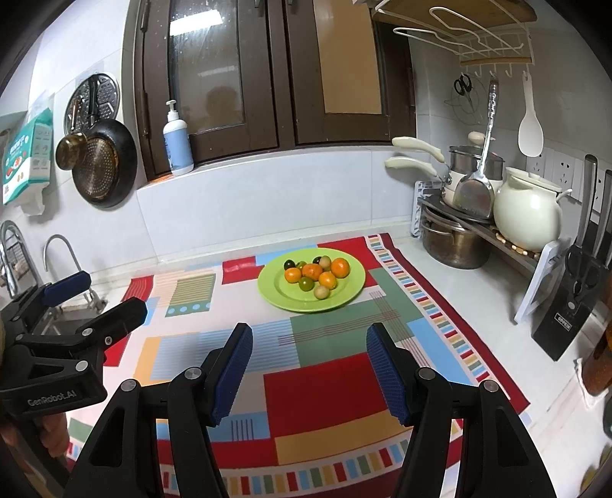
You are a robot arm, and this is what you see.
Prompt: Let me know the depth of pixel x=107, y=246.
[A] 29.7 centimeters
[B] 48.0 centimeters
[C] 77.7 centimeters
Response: [B]

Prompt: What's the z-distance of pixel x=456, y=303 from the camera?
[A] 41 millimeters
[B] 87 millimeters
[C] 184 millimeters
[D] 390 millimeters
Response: [D]

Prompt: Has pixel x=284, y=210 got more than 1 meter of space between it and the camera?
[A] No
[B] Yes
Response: [A]

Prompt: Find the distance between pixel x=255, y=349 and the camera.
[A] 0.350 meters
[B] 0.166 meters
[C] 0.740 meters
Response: [A]

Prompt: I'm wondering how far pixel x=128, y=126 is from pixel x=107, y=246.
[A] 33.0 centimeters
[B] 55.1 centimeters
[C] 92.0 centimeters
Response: [A]

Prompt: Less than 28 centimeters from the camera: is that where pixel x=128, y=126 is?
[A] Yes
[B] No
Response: [B]

